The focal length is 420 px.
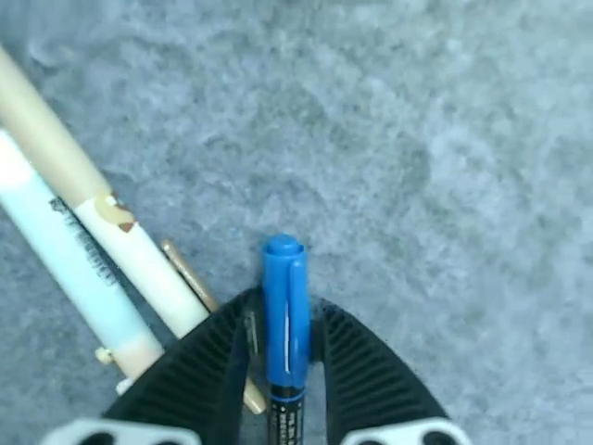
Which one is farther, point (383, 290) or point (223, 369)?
point (383, 290)

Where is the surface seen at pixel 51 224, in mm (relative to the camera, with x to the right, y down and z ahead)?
(-65, 0, 106)

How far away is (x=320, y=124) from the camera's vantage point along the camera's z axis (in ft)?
0.34

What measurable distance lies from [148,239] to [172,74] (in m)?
0.04

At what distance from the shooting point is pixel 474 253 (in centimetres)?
11.5

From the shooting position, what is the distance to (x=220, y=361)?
0.312 ft

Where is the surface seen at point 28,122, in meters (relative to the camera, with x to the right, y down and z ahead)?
(-0.068, -0.024, 0.102)

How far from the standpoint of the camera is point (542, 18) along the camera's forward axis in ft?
0.32

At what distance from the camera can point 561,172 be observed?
108mm

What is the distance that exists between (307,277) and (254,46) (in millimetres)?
59

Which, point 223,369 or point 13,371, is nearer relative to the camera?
point 223,369

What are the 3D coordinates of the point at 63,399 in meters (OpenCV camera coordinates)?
(-0.078, 0.056, 0.133)

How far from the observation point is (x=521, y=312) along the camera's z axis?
0.12 m

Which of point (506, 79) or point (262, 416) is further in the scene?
point (262, 416)

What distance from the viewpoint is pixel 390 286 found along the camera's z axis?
118mm

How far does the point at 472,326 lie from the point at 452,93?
0.07m

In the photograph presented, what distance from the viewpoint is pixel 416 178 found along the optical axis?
0.357 feet

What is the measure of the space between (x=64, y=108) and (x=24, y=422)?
10.5 cm

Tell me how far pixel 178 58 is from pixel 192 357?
0.232ft

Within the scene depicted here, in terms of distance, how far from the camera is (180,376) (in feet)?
0.29

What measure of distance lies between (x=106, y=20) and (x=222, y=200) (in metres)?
0.05
